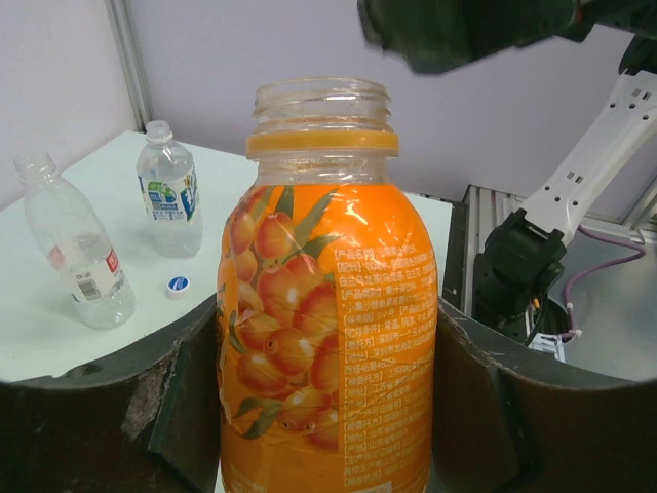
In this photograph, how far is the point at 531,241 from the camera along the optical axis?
1.522 feet

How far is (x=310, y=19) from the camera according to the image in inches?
27.06

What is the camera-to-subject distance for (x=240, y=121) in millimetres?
848

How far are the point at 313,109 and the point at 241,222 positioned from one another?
0.035 meters

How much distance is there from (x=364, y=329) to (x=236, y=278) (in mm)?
35

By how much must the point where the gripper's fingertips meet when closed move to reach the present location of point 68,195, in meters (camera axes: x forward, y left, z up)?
(0.243, 0.259, 0.071)

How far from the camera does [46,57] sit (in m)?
0.654

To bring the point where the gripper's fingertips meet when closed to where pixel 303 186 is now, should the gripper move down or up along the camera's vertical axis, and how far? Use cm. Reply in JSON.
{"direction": "up", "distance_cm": 3.4}

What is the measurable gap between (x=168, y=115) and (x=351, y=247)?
0.927 meters

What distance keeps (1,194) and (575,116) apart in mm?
944

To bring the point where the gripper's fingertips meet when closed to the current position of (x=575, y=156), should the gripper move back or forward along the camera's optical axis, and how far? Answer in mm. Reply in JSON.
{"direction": "forward", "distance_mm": 299}

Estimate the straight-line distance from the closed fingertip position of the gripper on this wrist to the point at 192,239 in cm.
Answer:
47.9

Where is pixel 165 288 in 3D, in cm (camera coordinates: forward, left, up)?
(54.7, 22.7, -5.3)

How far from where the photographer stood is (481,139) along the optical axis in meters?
0.732

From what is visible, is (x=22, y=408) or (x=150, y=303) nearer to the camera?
(x=22, y=408)

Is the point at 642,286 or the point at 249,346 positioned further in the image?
the point at 642,286

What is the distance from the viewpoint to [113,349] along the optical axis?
0.472 meters

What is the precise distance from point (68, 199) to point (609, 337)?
68.2cm

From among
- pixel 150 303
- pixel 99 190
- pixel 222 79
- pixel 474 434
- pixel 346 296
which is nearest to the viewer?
pixel 474 434

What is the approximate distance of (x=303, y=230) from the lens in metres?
0.096

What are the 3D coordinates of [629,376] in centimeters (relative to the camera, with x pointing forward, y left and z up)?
(50.2, -37.7, -16.0)

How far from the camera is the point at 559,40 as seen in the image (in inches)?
23.82

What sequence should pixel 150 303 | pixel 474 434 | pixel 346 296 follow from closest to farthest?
pixel 474 434 → pixel 346 296 → pixel 150 303

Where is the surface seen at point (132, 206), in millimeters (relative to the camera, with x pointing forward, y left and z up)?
(668, 334, 71)

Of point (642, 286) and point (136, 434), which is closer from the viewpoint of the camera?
point (136, 434)

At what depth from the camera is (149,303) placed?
1.724 feet

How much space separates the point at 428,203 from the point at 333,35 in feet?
1.126
